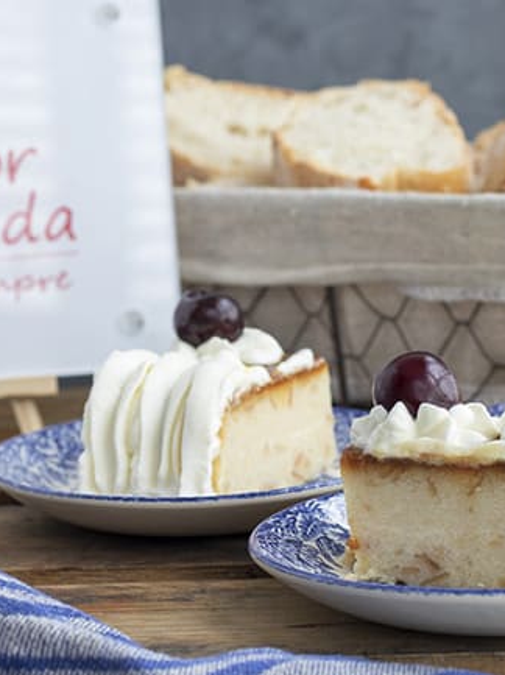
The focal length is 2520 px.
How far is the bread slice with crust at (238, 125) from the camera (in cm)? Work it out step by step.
Endpoints: (164, 97), (296, 97)
True size: about 6.0 cm
Size in pixels = 296 - 164 = 132 px
Distance from the camera = focal length * true size / size in pixels = 2520 * 6.0 / 132 = 114.5 cm
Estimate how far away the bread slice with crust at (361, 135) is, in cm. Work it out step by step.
Endpoints: (273, 148), (471, 149)
True size: about 8.5 cm
Size in pixels = sqrt((471 - 273)^2 + (149 - 148)^2) = 198 px
Distance from the camera = focal length * true size / size in pixels = 2520 * 8.5 / 198 = 108.2 cm
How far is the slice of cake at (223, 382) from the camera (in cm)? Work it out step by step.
Endpoints: (82, 417), (334, 417)
True size: about 8.7 cm
Size in pixels = 334 - 82 = 252 px
Distance from the camera = focal length * true size / size in pixels = 2520 * 8.7 / 252 = 87.0 cm
